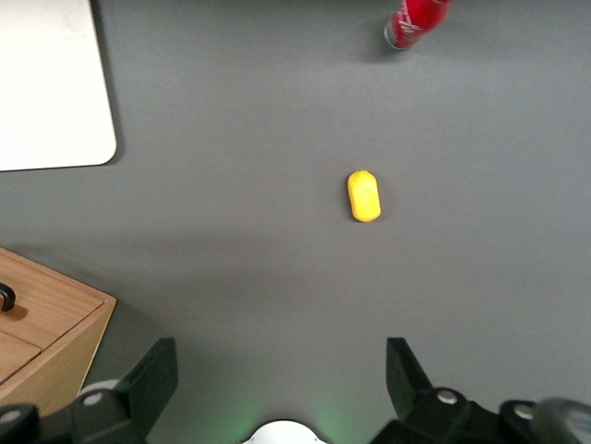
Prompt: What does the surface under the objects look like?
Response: It is a plain, smooth grey surface.

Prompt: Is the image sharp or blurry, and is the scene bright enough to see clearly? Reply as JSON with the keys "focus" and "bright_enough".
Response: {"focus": "mostly sharp", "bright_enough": true}

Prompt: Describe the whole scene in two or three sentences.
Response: A small yellow object with a rounded, elongated shape lies near the middle of the view, with part of a red bottle or can-like container at the top edge. On the left are a flat, pale panel with a rounded corner and part of a wooden piece of furniture with a black handle. Black gripper fingers reach in from the bottom, with a rounded white shape between them.

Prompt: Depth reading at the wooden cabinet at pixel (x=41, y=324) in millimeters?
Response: It's roughly 506 mm from the lens.

